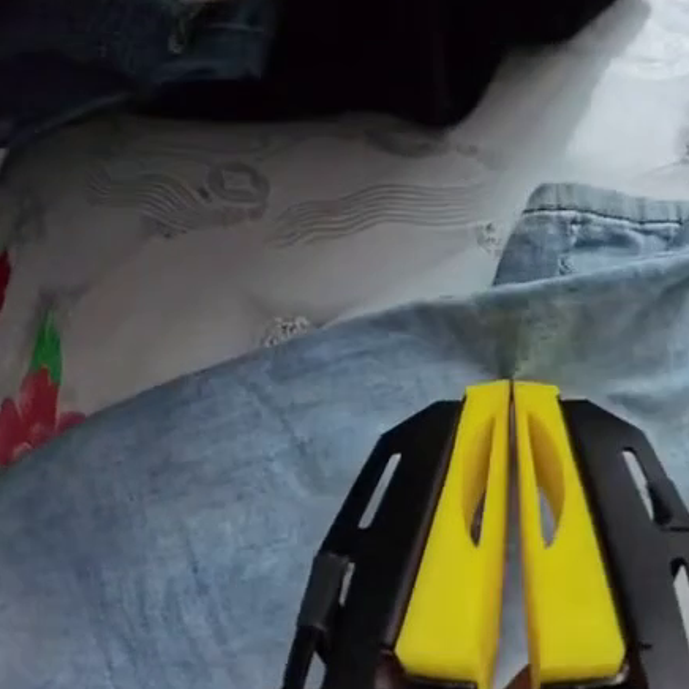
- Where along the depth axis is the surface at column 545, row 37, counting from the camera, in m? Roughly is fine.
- It's 0.21 m away.
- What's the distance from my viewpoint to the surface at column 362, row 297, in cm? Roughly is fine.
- Around 22 cm.
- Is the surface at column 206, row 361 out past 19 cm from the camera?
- yes
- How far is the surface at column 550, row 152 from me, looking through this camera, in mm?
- The depth is 200 mm.
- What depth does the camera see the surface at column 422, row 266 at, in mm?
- The depth is 211 mm.
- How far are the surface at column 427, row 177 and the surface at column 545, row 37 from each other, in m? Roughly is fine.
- approx 0.12 m
